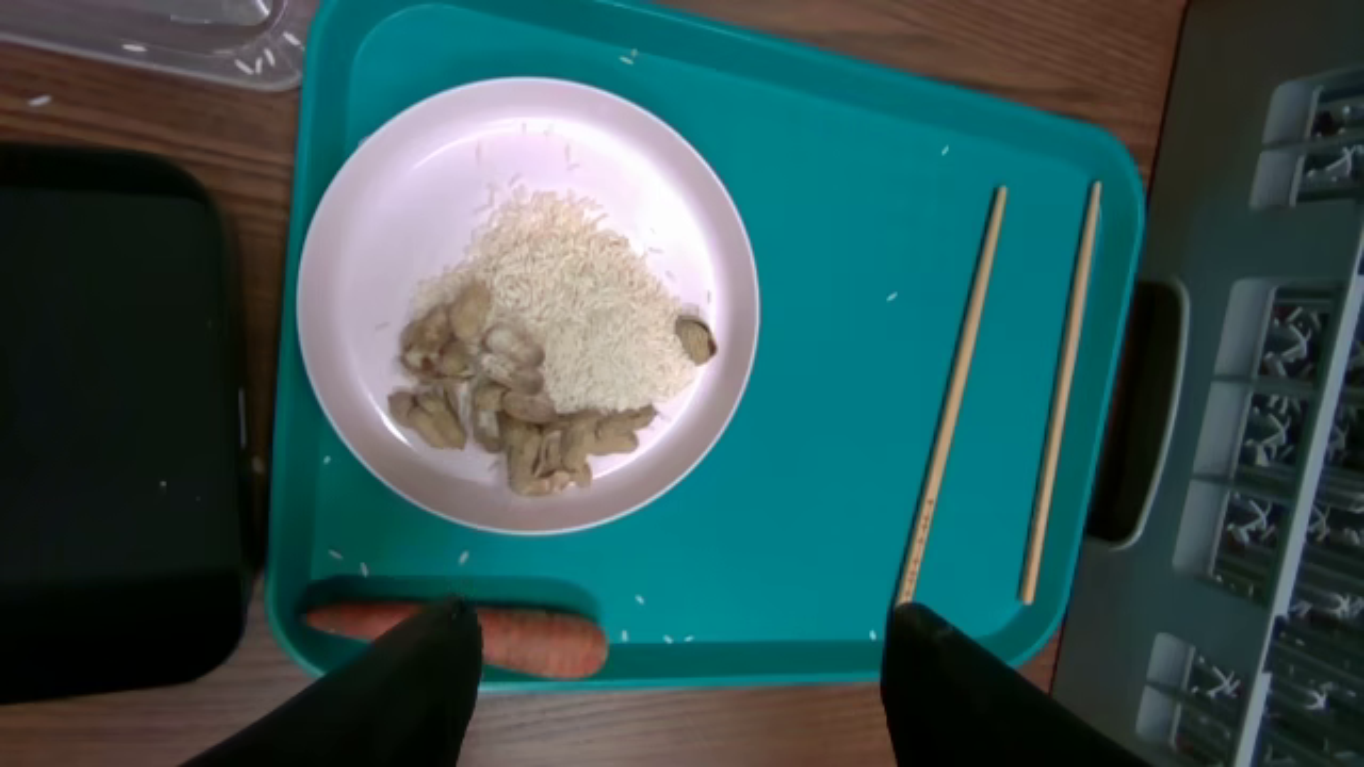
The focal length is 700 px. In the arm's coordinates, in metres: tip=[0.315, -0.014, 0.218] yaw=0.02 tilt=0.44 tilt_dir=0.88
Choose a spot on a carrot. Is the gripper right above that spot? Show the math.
Carrot: at (542, 642)
Spot straight below the gripper: (539, 405)
Offset right in the image ≈ 0.000 m
Offset up in the image ≈ -0.105 m
Image right, in the arm's axes = (cos(yaw), sin(yaw)) = (cos(0.02), sin(0.02)) = (1.000, 0.020)
Image up, in the arm's axes = (-sin(yaw), cos(yaw)) = (-0.020, 1.000)
Move = offset right × image right + offset up × image up = 0.000 × (1.000, 0.020) + (-0.105) × (-0.020, 1.000) = (0.002, -0.105) m
Goal = tip + move = (0.315, -0.014) + (0.002, -0.105) = (0.317, -0.119) m
Length of the move = √(0.002² + (-0.105)²) = 0.105 m
Lined up (within 0.02 m)? 0.105 ≥ 0.02, so no
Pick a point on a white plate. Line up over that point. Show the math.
White plate: at (538, 135)
Spot straight below the gripper: (539, 405)
Offset right in the image ≈ 0.002 m
Offset up in the image ≈ 0.111 m
Image right, in the arm's axes = (cos(yaw), sin(yaw)) = (cos(0.02), sin(0.02)) = (1.000, 0.020)
Image up, in the arm's axes = (-sin(yaw), cos(yaw)) = (-0.020, 1.000)
Move = offset right × image right + offset up × image up = 0.002 × (1.000, 0.020) + 0.111 × (-0.020, 1.000) = (0.000, 0.111) m
Goal = tip + move = (0.315, -0.014) + (0.000, 0.111) = (0.315, 0.097) m
Length of the move = √(0.000² + 0.111²) = 0.111 m
Already lined up (within 0.02 m)? 0.111 ≥ 0.02, so no
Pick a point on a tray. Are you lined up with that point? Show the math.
Tray: at (736, 582)
Spot straight below the gripper: (539, 405)
Offset right in the image ≈ 0.098 m
Offset up in the image ≈ -0.097 m
Image right, in the arm's axes = (cos(yaw), sin(yaw)) = (cos(0.02), sin(0.02)) = (1.000, 0.020)
Image up, in the arm's axes = (-sin(yaw), cos(yaw)) = (-0.020, 1.000)
Move = offset right × image right + offset up × image up = 0.098 × (1.000, 0.020) + (-0.097) × (-0.020, 1.000) = (0.100, -0.095) m
Goal = tip + move = (0.315, -0.014) + (0.100, -0.095) = (0.415, -0.109) m
Length of the move = √(0.100² + (-0.095)²) = 0.138 m
Lined up (within 0.02 m)? 0.138 ≥ 0.02, so no
